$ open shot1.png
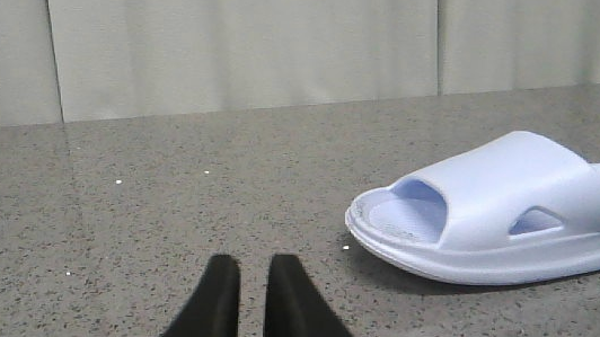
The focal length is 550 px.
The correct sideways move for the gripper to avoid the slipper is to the left.
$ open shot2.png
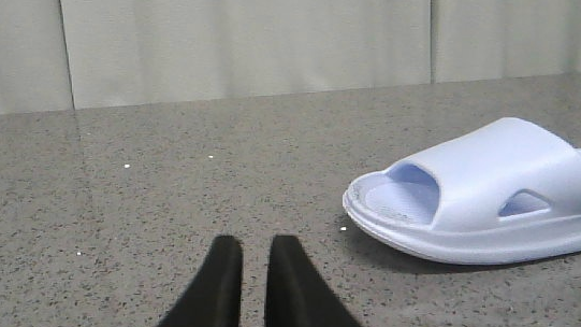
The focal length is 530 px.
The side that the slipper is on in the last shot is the right.
